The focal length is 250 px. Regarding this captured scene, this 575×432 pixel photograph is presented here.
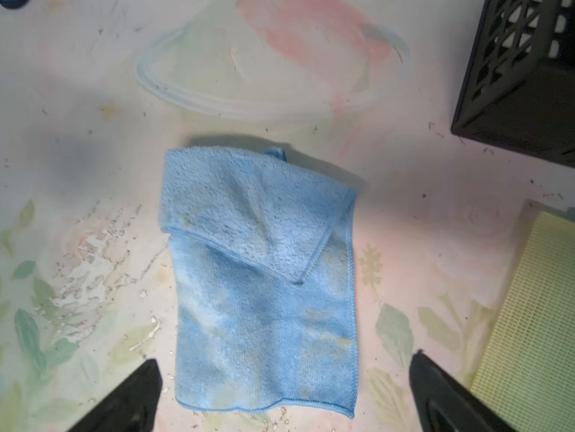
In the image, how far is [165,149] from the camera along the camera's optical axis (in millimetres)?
259

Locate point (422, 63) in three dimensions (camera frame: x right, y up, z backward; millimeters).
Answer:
(134, 142, -260)

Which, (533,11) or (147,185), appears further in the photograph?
(147,185)

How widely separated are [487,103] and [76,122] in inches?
15.44

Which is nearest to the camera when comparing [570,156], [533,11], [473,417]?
[473,417]

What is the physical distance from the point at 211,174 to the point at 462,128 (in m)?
0.234

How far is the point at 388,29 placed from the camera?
264 mm

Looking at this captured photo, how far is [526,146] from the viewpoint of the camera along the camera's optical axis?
236 mm

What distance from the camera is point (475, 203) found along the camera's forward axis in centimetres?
24.6

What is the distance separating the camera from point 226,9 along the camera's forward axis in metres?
0.271

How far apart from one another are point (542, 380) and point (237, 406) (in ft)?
0.899

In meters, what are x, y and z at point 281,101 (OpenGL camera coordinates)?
(-0.007, 0.110, -0.260)

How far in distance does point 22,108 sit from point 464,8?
0.482 metres

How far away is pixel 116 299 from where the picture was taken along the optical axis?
247 millimetres

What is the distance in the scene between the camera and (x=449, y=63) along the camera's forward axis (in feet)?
0.850

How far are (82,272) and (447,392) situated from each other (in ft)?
1.031

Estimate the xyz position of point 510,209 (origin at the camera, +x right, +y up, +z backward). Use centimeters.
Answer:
(20.7, 0.6, -24.5)

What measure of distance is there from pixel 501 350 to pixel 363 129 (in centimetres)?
22.7

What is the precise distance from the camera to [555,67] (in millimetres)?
163

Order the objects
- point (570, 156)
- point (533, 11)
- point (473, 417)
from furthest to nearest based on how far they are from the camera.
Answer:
point (570, 156) → point (533, 11) → point (473, 417)

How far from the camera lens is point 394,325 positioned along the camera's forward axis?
0.783 feet

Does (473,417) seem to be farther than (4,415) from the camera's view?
No
